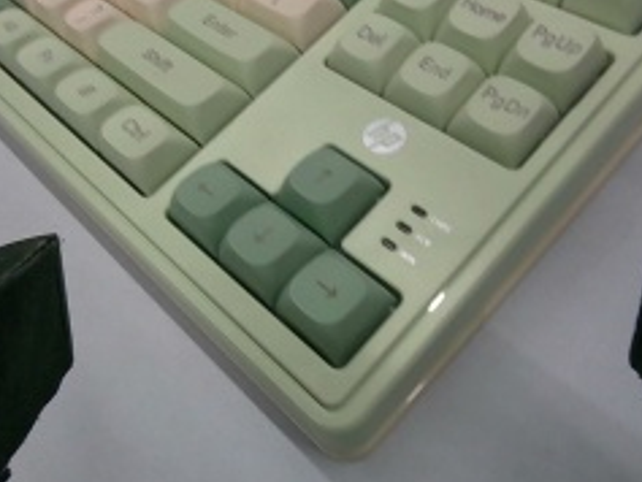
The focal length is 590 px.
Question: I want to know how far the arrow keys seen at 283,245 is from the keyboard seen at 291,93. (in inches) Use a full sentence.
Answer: A string stretched from the arrow keys seen at 283,245 to the keyboard seen at 291,93 would measure 1.8in.

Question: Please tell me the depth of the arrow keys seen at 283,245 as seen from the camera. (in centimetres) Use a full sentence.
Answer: In camera coordinates, the arrow keys seen at 283,245 has a depth of 12.2cm.

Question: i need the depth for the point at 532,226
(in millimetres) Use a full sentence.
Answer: Measured from the camera, the point at 532,226 is 126mm away.

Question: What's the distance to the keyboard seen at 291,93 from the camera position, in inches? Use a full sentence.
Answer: Relative to the camera, the keyboard seen at 291,93 sits at a depth of 5.9in.

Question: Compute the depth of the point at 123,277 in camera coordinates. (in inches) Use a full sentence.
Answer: In camera coordinates, the point at 123,277 has a depth of 6.2in.

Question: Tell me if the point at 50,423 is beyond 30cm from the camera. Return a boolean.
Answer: False

